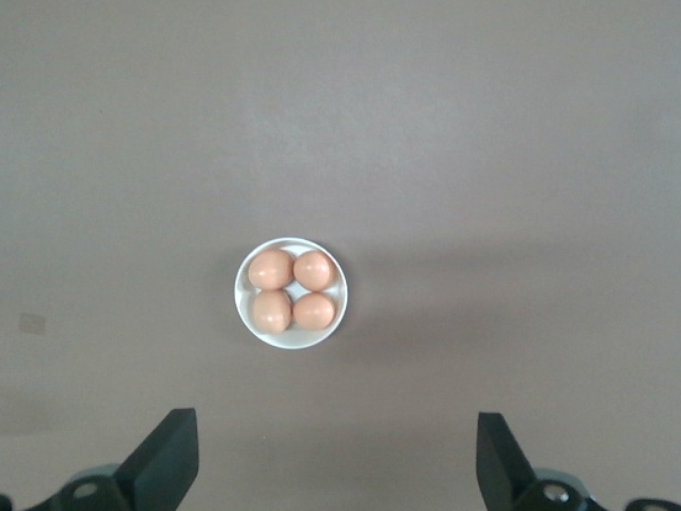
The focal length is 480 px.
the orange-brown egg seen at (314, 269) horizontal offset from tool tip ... 0.047 m left
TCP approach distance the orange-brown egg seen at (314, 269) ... 0.332 m
